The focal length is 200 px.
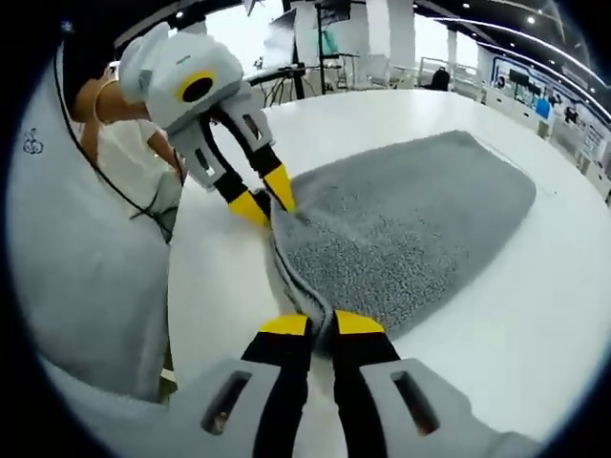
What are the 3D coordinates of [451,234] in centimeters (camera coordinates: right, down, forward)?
(11.5, 1.0, 14.4)

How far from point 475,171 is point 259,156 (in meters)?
0.25

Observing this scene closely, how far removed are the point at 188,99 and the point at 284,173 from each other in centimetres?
10.4

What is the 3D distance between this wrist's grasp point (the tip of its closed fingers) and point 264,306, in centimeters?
5.1

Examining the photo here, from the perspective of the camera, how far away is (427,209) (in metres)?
0.17

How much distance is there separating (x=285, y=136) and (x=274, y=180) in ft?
0.71

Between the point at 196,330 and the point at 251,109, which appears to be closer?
the point at 196,330

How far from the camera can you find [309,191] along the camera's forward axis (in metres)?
0.20

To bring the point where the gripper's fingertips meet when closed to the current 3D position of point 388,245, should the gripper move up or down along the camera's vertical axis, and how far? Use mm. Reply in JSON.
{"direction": "up", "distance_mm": 38}

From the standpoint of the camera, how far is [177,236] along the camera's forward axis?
206 millimetres

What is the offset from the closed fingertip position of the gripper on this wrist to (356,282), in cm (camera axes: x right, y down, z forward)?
(1.7, -1.4, 0.5)

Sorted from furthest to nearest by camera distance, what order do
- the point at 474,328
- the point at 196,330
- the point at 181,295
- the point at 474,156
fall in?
the point at 474,156, the point at 181,295, the point at 196,330, the point at 474,328

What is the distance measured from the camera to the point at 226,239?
0.19m

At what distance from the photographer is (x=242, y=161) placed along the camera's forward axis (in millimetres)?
305

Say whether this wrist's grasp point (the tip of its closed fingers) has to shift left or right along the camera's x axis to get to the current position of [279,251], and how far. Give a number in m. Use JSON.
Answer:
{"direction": "left", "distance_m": 0.039}

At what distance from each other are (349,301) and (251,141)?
150 millimetres

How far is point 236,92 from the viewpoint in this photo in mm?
140

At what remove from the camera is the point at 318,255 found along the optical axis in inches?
5.99

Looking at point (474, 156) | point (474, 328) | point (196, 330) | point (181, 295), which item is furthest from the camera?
point (474, 156)

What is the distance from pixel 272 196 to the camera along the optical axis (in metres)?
0.18

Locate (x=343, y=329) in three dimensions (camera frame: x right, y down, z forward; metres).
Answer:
(0.013, 0.051, 0.086)

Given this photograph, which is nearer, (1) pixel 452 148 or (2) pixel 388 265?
(2) pixel 388 265

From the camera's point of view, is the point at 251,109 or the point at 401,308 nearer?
the point at 401,308

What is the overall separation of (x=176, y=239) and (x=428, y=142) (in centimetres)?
35.5

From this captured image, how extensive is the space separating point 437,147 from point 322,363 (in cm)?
28.3

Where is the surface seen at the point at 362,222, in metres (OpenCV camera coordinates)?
(0.040, 0.000, 0.168)

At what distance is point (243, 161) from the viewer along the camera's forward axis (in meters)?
0.30
